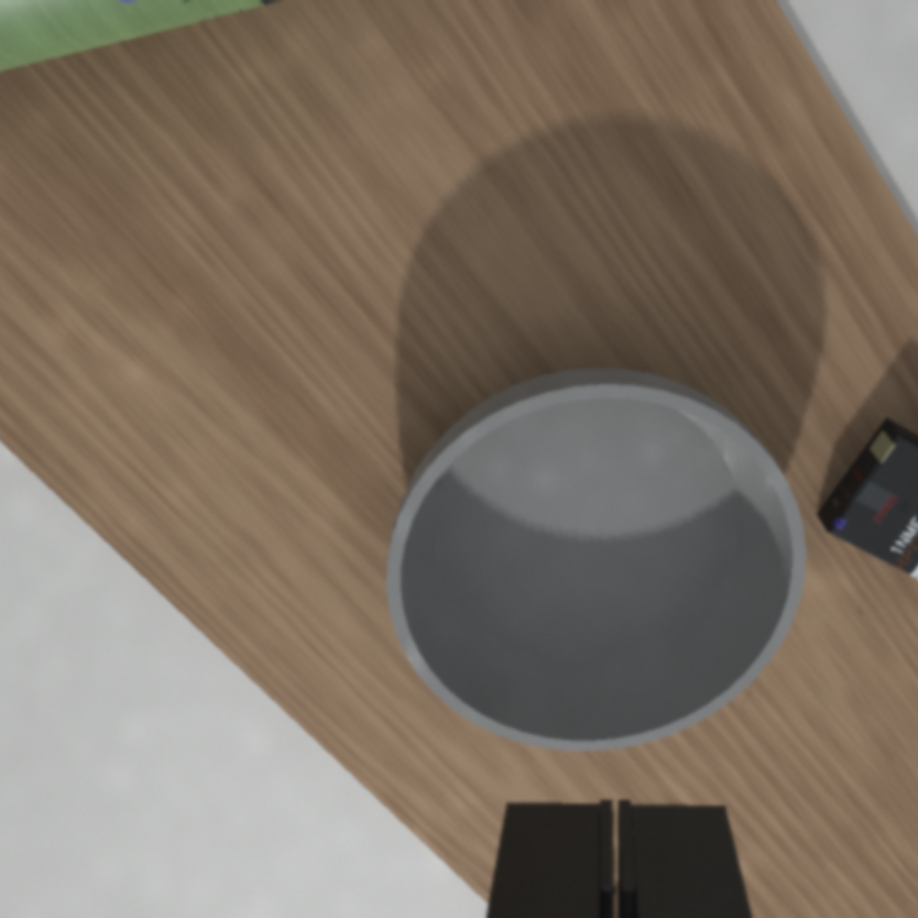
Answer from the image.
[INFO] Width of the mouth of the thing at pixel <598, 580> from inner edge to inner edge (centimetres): 10.3
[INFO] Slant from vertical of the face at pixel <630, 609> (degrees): 90
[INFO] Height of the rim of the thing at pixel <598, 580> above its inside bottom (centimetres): 2.7
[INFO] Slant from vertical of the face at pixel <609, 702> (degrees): 15
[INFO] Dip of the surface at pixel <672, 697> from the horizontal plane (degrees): 82
